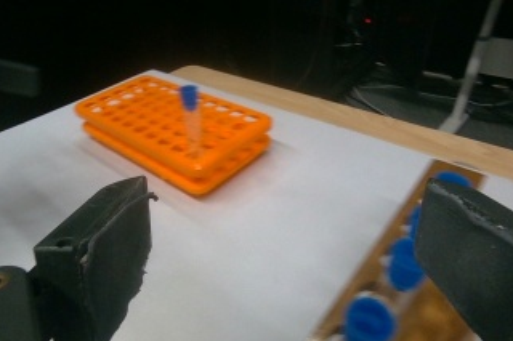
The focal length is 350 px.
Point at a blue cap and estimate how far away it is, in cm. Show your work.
Location: (369, 319)
Edges: (345, 326), (395, 326)
Size in pixels = 395 − 345 = 50 px
Actual size ≈ 1.6 cm
Distance = focal length × actual size / size in pixels = 350 × 1.6 / 50 = 11.2 cm
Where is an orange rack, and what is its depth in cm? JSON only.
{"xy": [133, 112], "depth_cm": 43.7}
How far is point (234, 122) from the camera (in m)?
0.392
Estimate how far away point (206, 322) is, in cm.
25.5
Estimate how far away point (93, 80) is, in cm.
115.5
